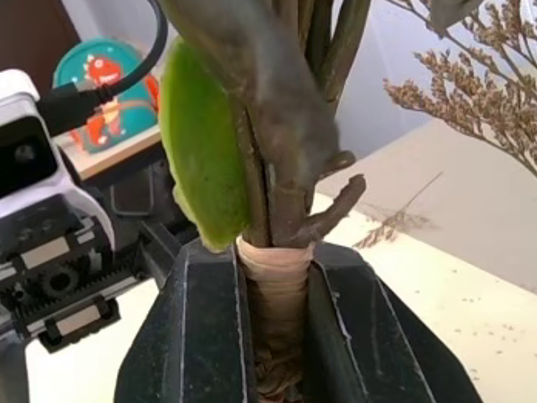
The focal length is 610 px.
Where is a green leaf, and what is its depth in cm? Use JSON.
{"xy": [196, 115], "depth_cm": 7.1}
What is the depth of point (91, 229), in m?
0.267
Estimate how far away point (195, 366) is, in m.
0.064
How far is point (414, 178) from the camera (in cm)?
69.3
